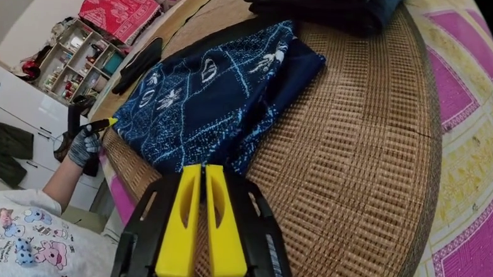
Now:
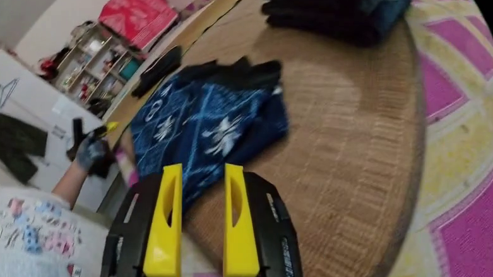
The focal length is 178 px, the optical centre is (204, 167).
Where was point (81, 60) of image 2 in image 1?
[63, 58]
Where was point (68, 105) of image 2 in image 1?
[53, 104]
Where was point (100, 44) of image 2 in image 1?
[82, 40]
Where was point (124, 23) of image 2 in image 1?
[105, 17]
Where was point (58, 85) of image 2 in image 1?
[41, 85]
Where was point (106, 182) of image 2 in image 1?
[96, 180]
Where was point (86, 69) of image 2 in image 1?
[68, 66]
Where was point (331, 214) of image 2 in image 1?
[332, 244]
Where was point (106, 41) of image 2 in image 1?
[87, 36]
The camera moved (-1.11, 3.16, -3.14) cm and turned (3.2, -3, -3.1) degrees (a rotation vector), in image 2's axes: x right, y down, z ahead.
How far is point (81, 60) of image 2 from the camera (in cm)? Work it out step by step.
Match in image 1: (63, 58)
Lens distortion: too large to triangulate
Depth by eye ≈ 218.9 cm
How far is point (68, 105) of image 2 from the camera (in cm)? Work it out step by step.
Match in image 1: (53, 104)
Lens distortion: too large to triangulate
Depth by eye ≈ 188.7 cm
